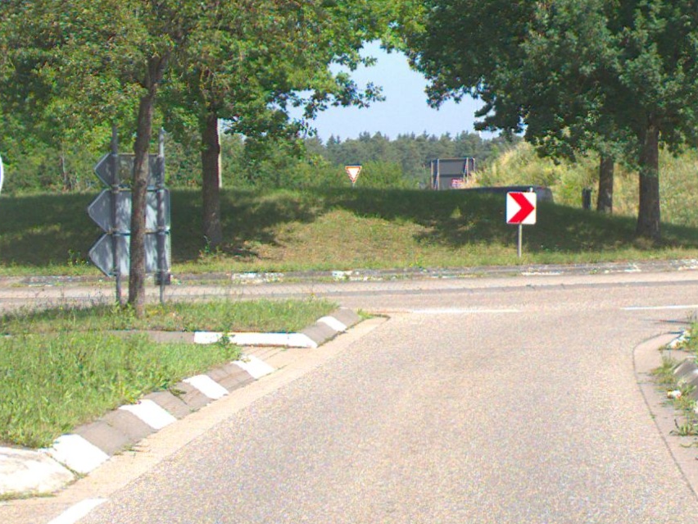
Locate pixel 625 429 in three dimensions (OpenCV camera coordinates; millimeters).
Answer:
(1863, 1121, 18897)

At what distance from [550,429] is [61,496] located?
17.3ft

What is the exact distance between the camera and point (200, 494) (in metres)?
14.6

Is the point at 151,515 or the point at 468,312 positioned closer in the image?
the point at 151,515

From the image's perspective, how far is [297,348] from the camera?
94.4 feet

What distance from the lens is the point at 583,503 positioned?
14.3 meters

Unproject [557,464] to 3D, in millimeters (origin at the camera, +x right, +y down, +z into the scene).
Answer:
(1211, 1168, 16298)

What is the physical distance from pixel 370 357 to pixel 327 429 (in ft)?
29.2

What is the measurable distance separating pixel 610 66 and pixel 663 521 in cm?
3296

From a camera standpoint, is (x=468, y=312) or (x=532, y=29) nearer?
(x=468, y=312)

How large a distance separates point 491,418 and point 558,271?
80.0ft

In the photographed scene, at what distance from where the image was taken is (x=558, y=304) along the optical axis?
124ft

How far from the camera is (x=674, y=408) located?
2062 centimetres

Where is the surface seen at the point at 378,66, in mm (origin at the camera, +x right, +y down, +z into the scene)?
(487, -3207, 46460)

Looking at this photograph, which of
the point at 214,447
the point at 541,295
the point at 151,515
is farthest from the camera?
the point at 541,295

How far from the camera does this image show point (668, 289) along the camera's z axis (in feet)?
134

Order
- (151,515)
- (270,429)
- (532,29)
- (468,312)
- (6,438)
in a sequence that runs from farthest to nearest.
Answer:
(532,29), (468,312), (270,429), (6,438), (151,515)

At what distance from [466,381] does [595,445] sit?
663 centimetres

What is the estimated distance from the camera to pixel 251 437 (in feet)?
59.0

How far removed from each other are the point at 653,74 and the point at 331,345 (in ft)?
58.7

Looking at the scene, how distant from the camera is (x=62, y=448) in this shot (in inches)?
620

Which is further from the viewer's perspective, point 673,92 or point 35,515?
point 673,92

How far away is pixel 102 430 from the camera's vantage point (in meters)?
16.8
